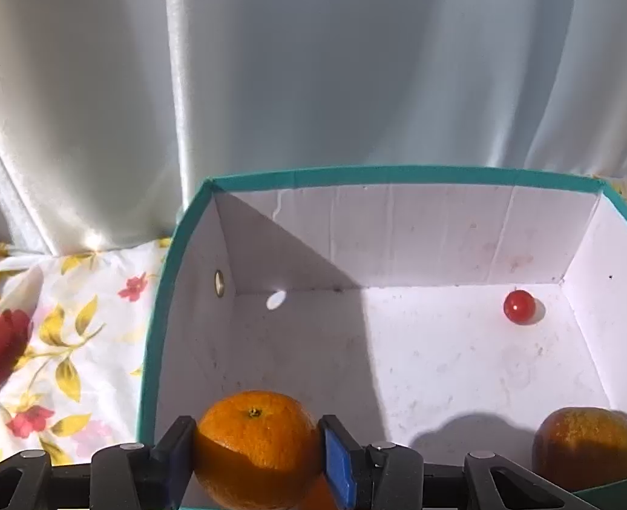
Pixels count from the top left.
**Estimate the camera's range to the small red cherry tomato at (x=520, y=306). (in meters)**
Estimated at 0.313 meters.

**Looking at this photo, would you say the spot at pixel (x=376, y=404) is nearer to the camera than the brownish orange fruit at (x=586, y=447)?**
No.

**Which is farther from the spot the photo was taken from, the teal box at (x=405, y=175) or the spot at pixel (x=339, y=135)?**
The spot at pixel (x=339, y=135) is more distant.

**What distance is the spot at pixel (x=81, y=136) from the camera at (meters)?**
That's 0.310 meters.

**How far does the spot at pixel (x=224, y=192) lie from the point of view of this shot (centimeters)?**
Looks like 28.4 centimeters.

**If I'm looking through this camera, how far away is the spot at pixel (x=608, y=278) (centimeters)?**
Its depth is about 28.4 centimeters.

